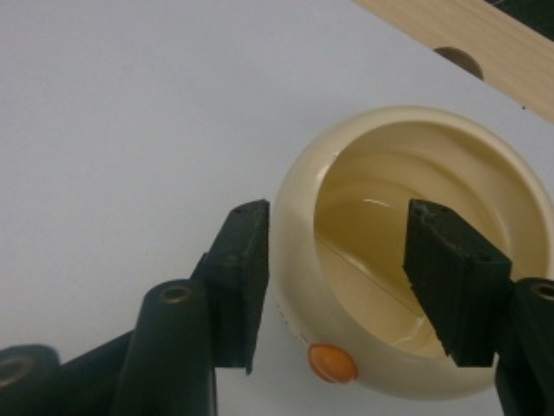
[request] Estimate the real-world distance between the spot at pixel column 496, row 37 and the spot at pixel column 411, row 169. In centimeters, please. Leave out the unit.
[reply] 21.7
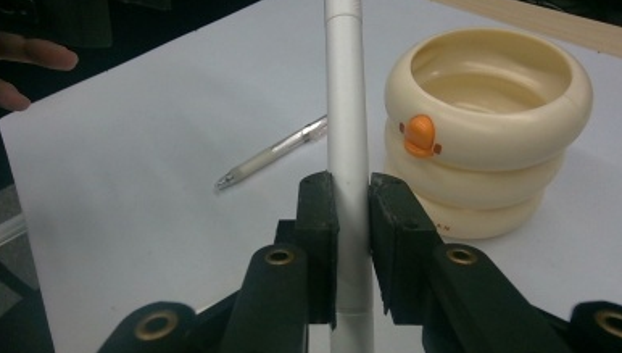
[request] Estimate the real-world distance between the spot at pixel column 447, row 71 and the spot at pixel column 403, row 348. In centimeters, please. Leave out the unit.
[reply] 16.9
